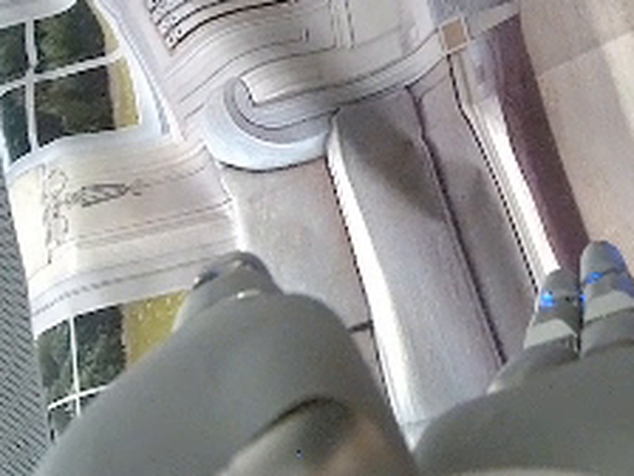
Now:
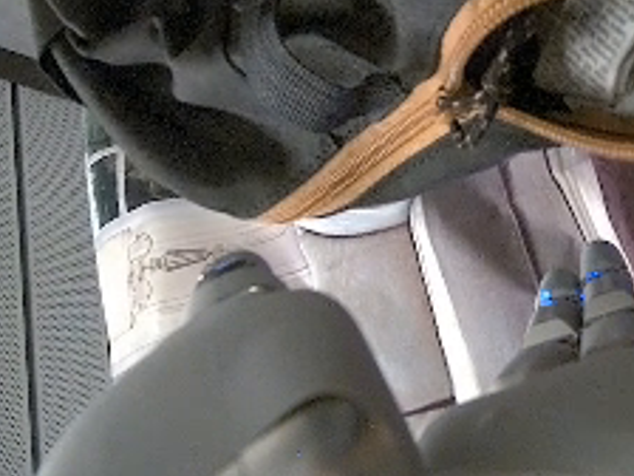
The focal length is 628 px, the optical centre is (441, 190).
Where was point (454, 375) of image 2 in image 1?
[371, 301]
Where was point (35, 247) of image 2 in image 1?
out of view
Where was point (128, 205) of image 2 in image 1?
[40, 140]
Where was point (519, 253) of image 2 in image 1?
[430, 183]
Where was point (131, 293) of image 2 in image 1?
[47, 229]
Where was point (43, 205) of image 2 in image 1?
out of view
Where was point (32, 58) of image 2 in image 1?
out of view
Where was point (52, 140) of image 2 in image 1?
out of view
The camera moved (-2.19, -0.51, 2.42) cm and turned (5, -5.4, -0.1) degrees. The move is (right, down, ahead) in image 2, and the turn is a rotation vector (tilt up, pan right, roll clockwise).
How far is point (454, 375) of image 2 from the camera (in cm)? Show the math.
Match in image 1: (371, 301)
Lens distortion: small, but non-square pixels can throw off triangulation
Estimated depth ≈ 56.6 cm
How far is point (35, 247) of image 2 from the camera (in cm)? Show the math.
Match in image 1: out of view, so can't triangulate
Estimated depth ≈ 138.8 cm
